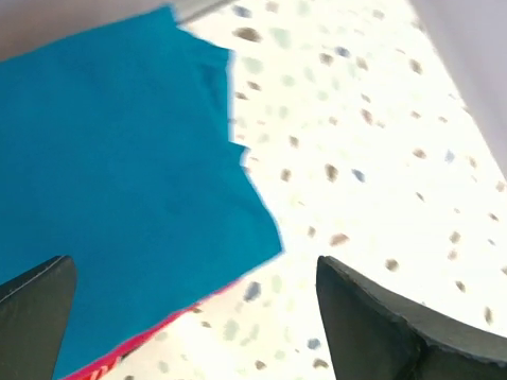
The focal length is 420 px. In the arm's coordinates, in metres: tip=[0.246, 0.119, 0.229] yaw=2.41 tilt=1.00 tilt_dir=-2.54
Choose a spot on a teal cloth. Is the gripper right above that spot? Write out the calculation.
Teal cloth: pixel (84, 149)
Where the gripper would land: (132, 255)
Gap right in the image: about -0.032 m
Gap up in the image: about 0.068 m
Image right, in the arm's axes = (cos(yaw), sin(yaw)) = (cos(2.41), sin(2.41)) = (-0.744, 0.668)
Image up, in the arm's axes = (-sin(yaw), cos(yaw)) = (-0.668, -0.744)
Move = gap right * image right + gap up * image up = -0.032 * (-0.744, 0.668) + 0.068 * (-0.668, -0.744) = (-0.022, -0.072) m
Goal = tip + move = (0.246, 0.119) + (-0.022, -0.072) = (0.224, 0.047) m
Length of the move = sqrt((-0.022)^2 + (-0.072)^2) = 0.075 m
Lined up (within 0.02 m)? 0.075 >= 0.02, so no
